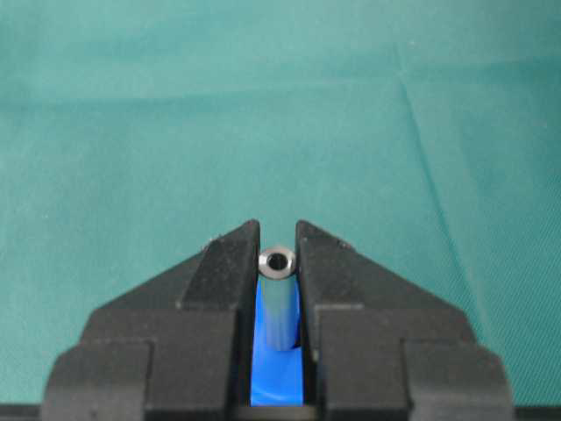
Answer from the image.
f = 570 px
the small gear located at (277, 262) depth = 14.8 cm
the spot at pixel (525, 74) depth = 33.1 cm
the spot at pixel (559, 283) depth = 26.2 cm
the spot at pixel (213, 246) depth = 12.9 cm
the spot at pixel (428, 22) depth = 35.4 cm
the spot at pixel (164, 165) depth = 29.8 cm
